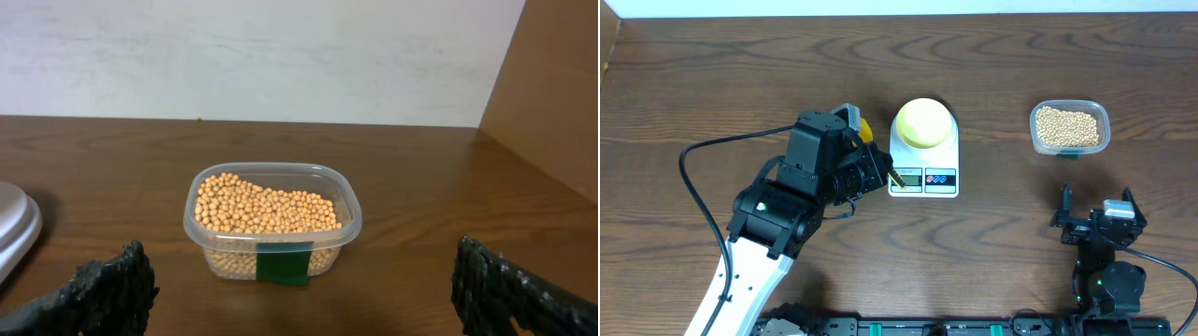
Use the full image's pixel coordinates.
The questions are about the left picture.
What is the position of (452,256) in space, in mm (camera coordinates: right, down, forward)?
(175, 102, 339)

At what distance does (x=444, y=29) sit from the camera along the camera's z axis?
0.582 metres

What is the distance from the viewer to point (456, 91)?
654 mm

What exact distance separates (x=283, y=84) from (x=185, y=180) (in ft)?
0.901

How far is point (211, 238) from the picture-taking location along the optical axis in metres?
0.236

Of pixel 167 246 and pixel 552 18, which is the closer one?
pixel 167 246

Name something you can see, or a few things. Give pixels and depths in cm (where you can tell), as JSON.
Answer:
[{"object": "beans", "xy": [266, 207], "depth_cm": 30.1}, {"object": "clear tub", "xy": [201, 201]}]

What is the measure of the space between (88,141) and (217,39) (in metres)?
0.269

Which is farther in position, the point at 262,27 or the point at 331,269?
the point at 262,27

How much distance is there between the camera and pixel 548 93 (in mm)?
538

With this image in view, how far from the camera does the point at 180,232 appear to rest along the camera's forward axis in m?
0.331

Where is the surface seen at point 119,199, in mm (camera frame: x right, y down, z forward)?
(-216, 40, 370)

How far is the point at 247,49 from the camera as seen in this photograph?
539 millimetres

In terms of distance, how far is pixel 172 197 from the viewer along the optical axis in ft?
1.256

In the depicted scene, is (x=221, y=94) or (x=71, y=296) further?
(x=221, y=94)

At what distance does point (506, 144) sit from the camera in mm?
627

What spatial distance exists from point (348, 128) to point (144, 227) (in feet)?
1.409

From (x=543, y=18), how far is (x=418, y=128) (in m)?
0.286
